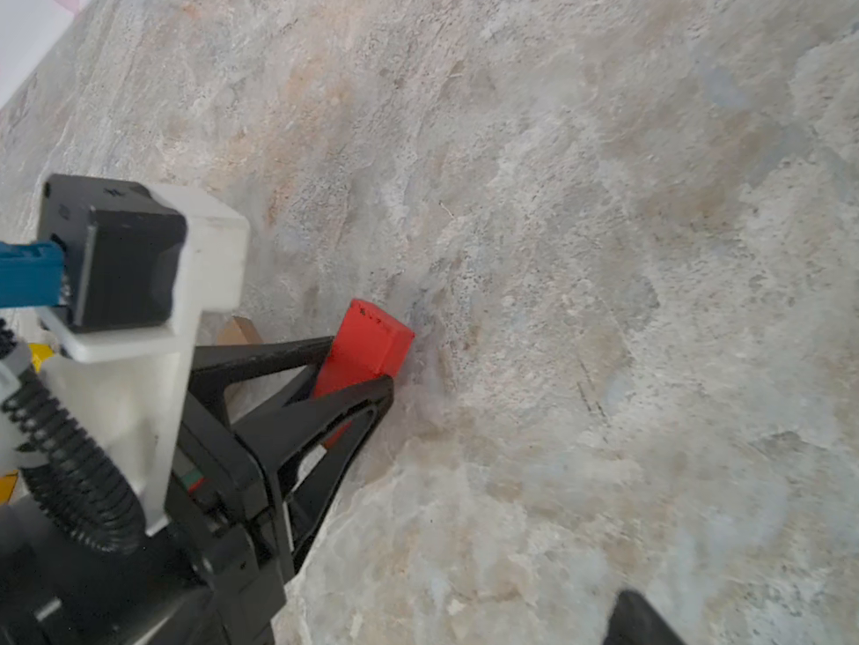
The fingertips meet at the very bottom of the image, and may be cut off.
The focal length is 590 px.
Compared with the fingertips, the red end block at 371,343 sits off to the side by 0.023 m to the left.
Measured along the approach axis, the fingertips are short of the red end block at 371,343 by 0.159 m.
